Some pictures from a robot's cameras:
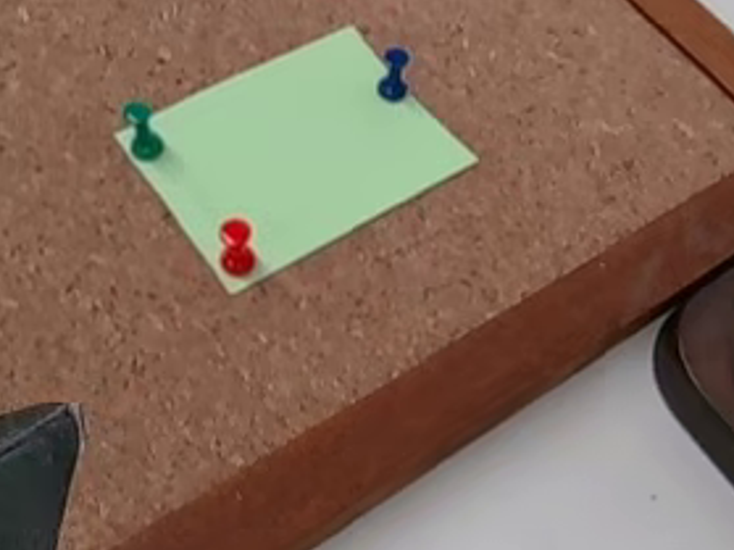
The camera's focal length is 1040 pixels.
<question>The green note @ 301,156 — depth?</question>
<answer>Around 24.4 centimetres</answer>
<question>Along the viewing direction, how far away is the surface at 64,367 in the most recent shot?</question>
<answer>Around 20.4 centimetres</answer>
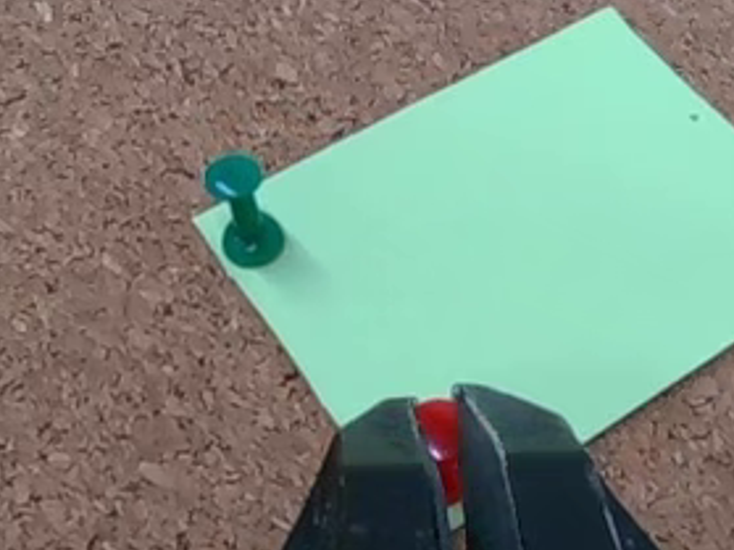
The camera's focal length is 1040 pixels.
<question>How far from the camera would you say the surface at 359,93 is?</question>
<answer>Around 14.4 centimetres</answer>
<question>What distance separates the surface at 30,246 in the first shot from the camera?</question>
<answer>Around 21.7 centimetres</answer>
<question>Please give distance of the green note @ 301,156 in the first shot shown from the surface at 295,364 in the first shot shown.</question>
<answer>Around 5.5 centimetres</answer>
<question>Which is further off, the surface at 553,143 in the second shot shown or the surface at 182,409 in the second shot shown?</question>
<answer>The surface at 553,143 in the second shot shown</answer>
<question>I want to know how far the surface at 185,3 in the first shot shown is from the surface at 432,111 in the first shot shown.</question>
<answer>Around 6.8 centimetres</answer>
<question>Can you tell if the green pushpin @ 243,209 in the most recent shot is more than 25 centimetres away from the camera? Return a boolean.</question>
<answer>False</answer>
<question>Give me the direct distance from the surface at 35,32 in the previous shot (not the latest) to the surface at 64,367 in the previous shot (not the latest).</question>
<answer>Around 9.1 centimetres</answer>
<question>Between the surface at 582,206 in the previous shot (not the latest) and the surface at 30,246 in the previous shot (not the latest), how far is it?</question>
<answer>Around 12.9 centimetres</answer>
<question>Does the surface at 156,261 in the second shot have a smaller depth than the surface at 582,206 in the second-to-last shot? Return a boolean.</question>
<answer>True</answer>
